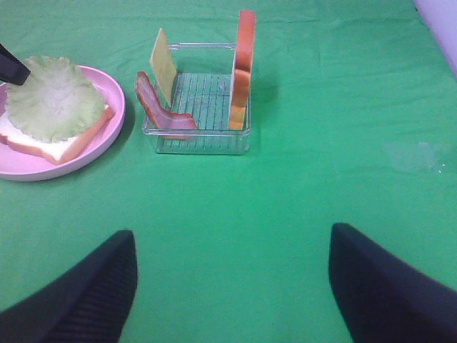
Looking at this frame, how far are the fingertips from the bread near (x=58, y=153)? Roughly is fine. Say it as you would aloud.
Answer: Thirty-nine centimetres.
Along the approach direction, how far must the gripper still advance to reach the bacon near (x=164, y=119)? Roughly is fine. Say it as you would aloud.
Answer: Thirty-eight centimetres.
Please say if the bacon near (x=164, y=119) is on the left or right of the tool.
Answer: Left.
